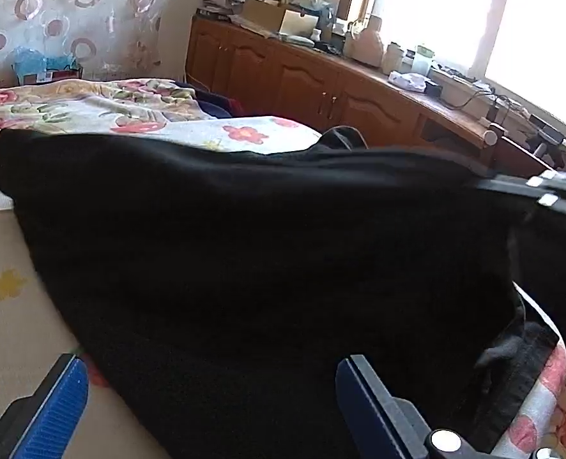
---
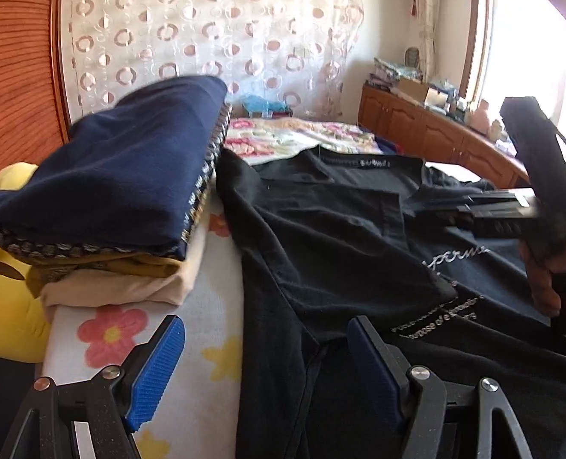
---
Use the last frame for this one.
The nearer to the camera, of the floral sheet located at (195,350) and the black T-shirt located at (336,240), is the floral sheet.
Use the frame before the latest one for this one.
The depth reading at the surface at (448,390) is 0.19 m.
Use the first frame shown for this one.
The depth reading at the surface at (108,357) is 0.17 m.
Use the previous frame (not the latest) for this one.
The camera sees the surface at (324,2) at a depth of 1.81 m.
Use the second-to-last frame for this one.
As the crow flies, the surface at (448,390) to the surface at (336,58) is 1.63 m.
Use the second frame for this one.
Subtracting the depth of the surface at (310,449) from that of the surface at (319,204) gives 0.16 m.
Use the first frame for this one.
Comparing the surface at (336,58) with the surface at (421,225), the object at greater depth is the surface at (336,58).
